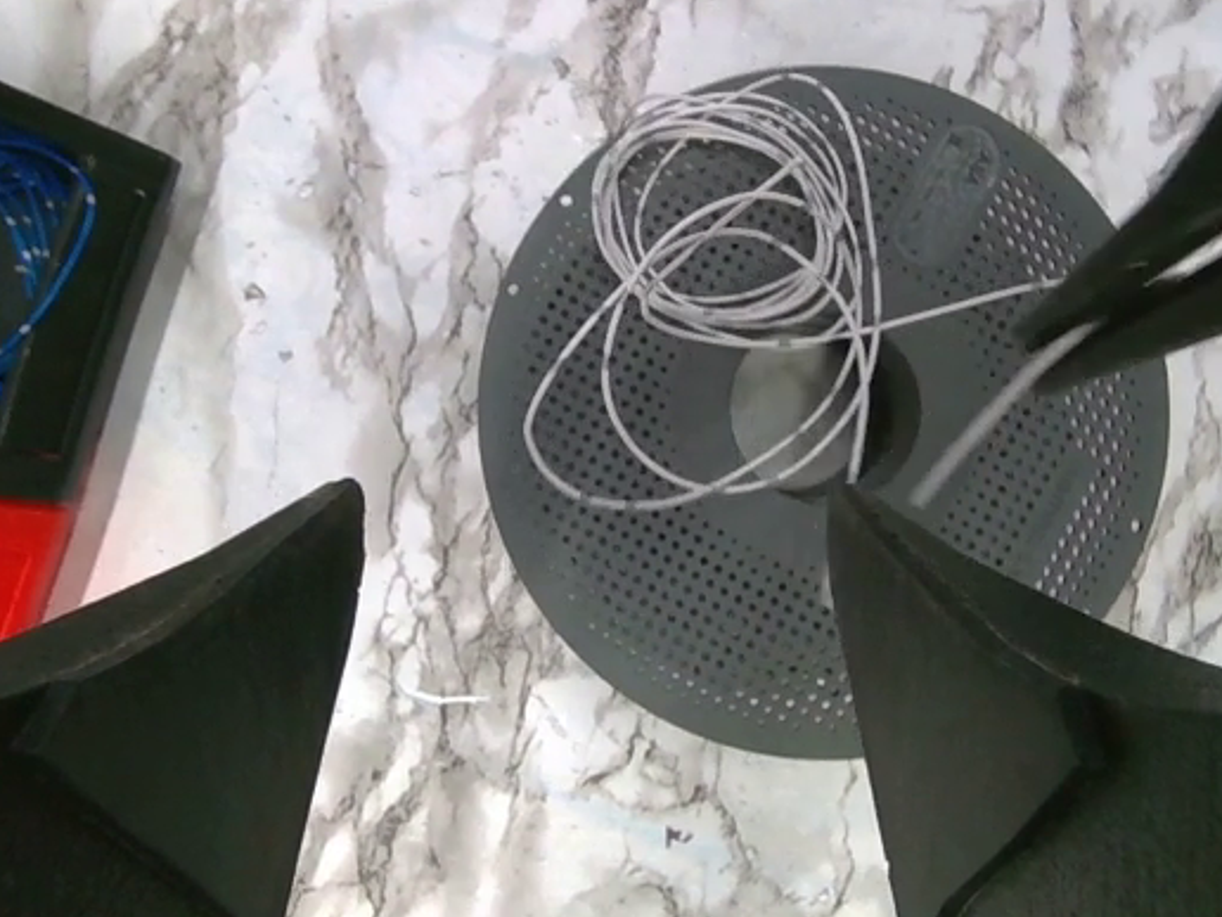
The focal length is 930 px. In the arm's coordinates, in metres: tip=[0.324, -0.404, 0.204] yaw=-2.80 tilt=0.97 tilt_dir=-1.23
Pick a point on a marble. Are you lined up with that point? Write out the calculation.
Marble: pixel (382, 20)
Where the gripper would land if lowered vertically: (612, 494)
Gap right in the picture: about -0.085 m
Gap up in the picture: about 0.172 m
Picture right, in the arm's axes = (cos(yaw), sin(yaw)) = (cos(-2.80), sin(-2.80)) = (-0.942, -0.335)
Picture up, in the arm's axes = (-sin(yaw), cos(yaw)) = (0.335, -0.942)
Move = gap right * picture right + gap up * picture up = -0.085 * (-0.942, -0.335) + 0.172 * (0.335, -0.942) = (0.138, -0.134) m
New position = tip + move = (0.324, -0.404) + (0.138, -0.134) = (0.462, -0.538) m
Length of the move = sqrt(0.138^2 + (-0.134)^2) = 0.192 m
Lined up (within 0.02 m)? 0.192 >= 0.02, so no
